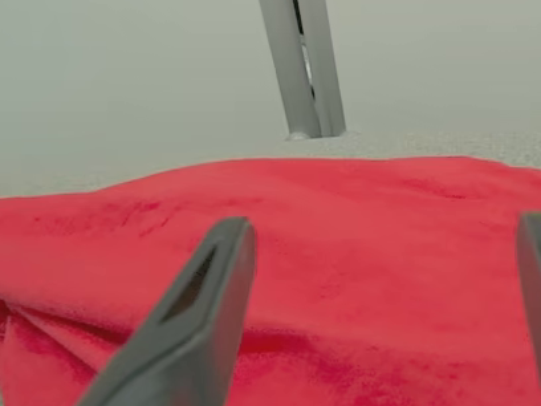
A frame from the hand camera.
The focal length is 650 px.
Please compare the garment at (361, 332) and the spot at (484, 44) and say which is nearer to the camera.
the garment at (361, 332)

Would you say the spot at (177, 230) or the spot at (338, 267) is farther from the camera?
the spot at (177, 230)

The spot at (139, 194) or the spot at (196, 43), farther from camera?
the spot at (196, 43)

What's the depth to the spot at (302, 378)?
9.9 in

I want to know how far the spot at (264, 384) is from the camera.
10.0 in

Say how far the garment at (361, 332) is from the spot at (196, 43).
24.0 in

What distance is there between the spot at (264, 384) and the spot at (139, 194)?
5.8 in

